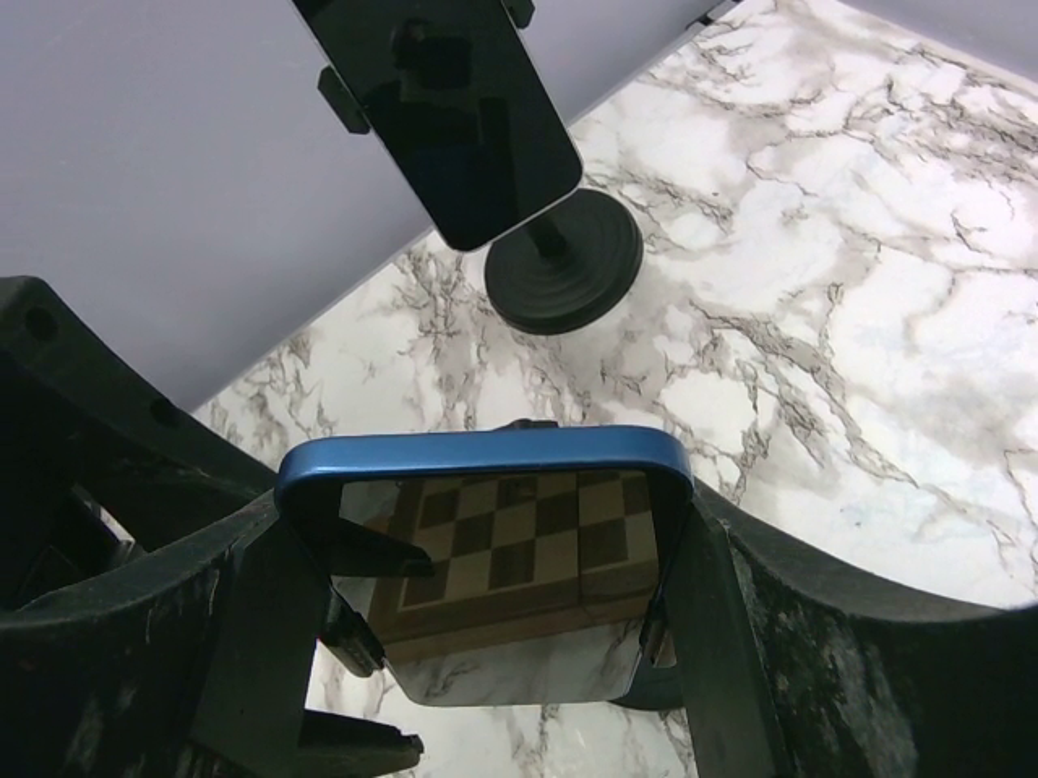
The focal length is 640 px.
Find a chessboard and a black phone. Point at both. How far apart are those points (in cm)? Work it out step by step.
Chessboard: pixel (539, 555), depth ≈ 12.1 cm
Black phone: pixel (441, 76), depth ≈ 25.5 cm
Offset in the image plane ≈ 16.2 cm
Depth offset = 25.5 - 12.1 = 13.4 cm
Distance = sqrt(offset in the image plane^2 + depth offset^2) = sqrt(16.2^2 + 13.4^2) = 21.0 cm
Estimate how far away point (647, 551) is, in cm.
12.2
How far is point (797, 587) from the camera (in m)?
0.075
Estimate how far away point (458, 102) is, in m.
0.261
